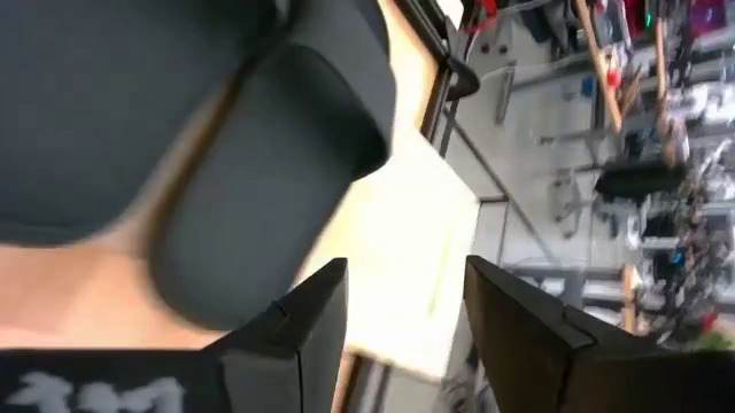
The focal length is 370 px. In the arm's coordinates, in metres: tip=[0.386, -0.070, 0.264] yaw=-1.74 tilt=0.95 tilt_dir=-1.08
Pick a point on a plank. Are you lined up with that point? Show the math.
Plank: pixel (402, 230)
Where the gripper would land, going straight down: (238, 271)
Error right in the picture ≈ 0.159 m
Error up in the picture ≈ 0.034 m
Picture right, in the arm's axes = (cos(yaw), sin(yaw)) = (cos(-1.74), sin(-1.74)) = (-0.168, -0.986)
Picture up, in the arm's axes = (-sin(yaw), cos(yaw)) = (0.986, -0.168)
Move = error right · picture right + error up · picture up = 0.159 · (-0.168, -0.986) + 0.034 · (0.986, -0.168) = (0.007, -0.162) m
New position = tip + move = (0.386, -0.070) + (0.007, -0.162) = (0.393, -0.232) m
Length of the move = √(0.007² + (-0.162)²) = 0.162 m
Lined up (within 0.02 m)? 0.162 ≥ 0.02, so no
